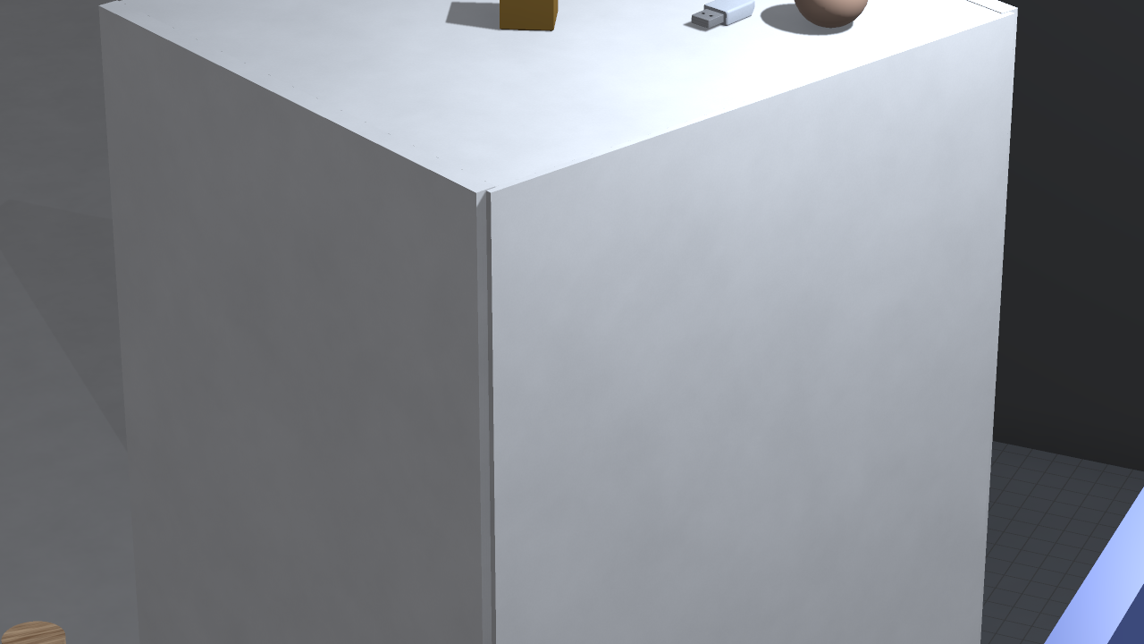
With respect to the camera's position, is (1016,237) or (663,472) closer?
(663,472)

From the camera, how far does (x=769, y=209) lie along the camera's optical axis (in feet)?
5.81

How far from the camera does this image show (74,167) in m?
4.83

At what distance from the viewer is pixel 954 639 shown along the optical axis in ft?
6.56

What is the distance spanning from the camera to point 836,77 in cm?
176.9

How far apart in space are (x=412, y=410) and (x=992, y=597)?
683 millimetres

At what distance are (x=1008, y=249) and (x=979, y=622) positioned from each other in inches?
18.89

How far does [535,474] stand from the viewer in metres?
1.72

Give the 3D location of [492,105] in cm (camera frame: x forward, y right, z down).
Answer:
(173.3, -3.9, -10.6)

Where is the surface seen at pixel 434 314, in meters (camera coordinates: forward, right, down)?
(1.694, -0.066, -0.004)

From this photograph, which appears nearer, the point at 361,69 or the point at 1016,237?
the point at 361,69

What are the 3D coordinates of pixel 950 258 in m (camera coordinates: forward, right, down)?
(1.878, 0.202, -0.034)

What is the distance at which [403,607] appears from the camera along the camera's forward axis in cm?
179.4

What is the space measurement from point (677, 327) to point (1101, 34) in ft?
2.23

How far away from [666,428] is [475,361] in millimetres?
139

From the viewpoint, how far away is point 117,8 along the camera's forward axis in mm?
1850

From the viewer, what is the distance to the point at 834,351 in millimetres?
1841

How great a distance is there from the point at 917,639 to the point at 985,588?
1.137ft

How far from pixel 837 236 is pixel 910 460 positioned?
0.539 ft

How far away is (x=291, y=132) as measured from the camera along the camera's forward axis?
5.725 feet
